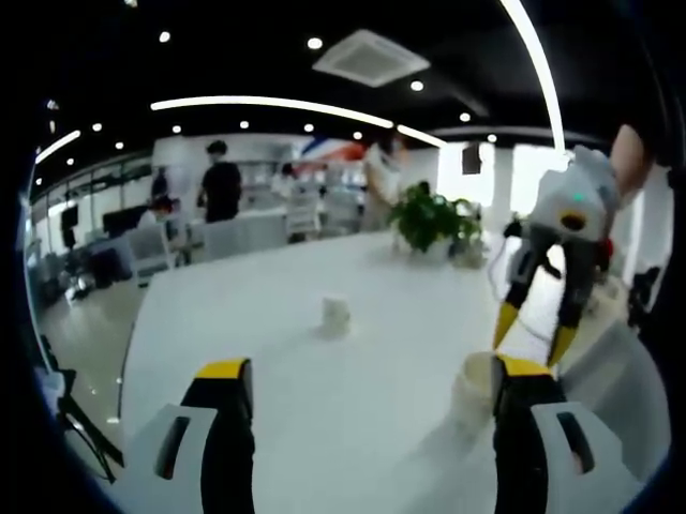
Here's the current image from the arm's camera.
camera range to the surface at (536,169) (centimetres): 371
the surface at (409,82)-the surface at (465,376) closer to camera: surface at (465,376)
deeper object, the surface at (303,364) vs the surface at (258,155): surface at (258,155)
